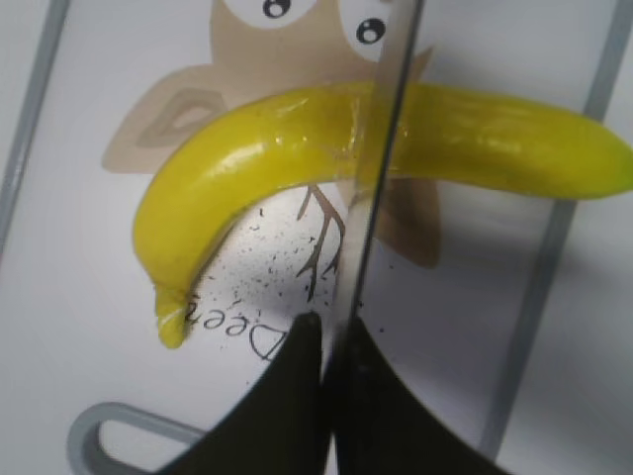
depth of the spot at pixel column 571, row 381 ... 19.6cm
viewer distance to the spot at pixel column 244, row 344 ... 20.4cm
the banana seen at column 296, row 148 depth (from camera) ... 16.4cm
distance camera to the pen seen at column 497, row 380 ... Not in the image
